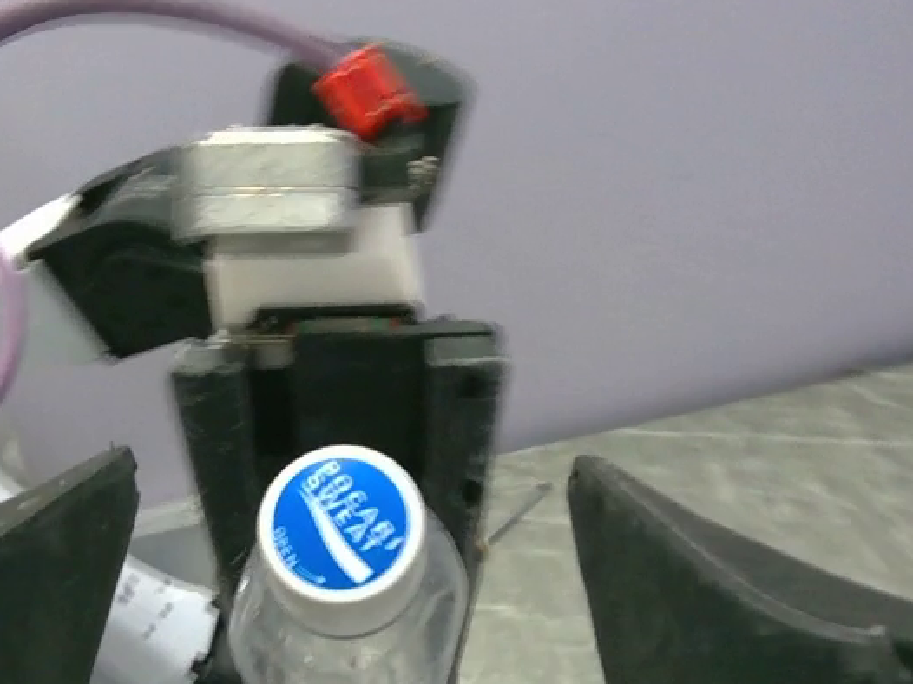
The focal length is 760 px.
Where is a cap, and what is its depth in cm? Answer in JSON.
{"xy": [341, 516], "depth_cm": 13.3}
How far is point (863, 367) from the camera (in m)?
0.79
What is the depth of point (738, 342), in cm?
76.6
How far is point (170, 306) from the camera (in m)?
0.29
